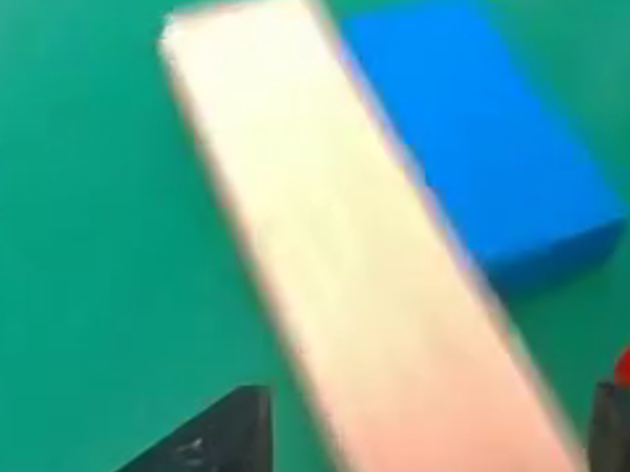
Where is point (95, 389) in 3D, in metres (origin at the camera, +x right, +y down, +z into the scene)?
(-0.035, 0.025, 0.137)

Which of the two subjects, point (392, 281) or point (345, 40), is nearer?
point (392, 281)

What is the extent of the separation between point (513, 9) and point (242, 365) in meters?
0.100

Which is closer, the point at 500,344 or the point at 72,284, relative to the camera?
the point at 500,344

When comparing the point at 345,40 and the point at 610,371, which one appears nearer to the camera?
the point at 610,371

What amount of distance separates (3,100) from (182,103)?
0.128 feet

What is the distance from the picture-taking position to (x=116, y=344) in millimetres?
142

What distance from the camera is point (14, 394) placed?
0.137 m

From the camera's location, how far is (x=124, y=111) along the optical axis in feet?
0.566

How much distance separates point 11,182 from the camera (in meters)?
0.163

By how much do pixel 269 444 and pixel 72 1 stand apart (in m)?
0.124

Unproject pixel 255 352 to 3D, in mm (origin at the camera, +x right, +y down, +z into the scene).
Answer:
(-10, 19, 140)

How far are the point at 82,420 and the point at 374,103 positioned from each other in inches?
2.84

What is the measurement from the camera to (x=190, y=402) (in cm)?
13.5

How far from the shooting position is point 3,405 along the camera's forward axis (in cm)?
13.6

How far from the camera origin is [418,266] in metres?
0.129

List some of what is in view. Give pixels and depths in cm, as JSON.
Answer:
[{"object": "cream bar", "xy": [381, 315], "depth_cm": 12.5}]

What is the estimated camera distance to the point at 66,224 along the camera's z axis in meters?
0.157
